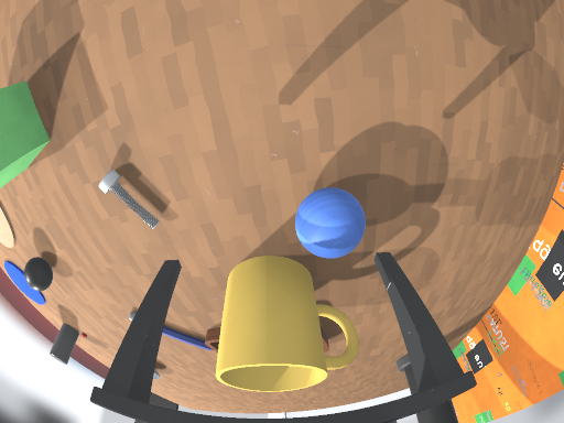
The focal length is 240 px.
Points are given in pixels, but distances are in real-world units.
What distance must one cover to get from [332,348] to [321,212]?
250 millimetres

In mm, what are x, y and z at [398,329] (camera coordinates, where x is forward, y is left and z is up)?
(263, -157, -160)

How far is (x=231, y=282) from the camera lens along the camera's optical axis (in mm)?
164

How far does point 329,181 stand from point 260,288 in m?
0.080

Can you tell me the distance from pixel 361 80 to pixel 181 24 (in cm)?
9.8

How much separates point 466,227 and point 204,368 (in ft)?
1.354

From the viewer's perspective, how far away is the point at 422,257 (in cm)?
18.2

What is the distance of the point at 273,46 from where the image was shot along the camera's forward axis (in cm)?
9.5

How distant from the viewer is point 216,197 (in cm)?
14.1

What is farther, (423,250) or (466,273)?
(466,273)

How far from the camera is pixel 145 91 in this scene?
102 millimetres

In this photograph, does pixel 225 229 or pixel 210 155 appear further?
pixel 225 229

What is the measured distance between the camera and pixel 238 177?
13.4 centimetres

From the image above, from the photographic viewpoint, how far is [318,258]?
174mm

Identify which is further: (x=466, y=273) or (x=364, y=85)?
(x=466, y=273)

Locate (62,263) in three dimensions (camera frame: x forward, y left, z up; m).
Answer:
(0.175, 0.244, -0.058)

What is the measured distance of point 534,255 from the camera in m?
0.190
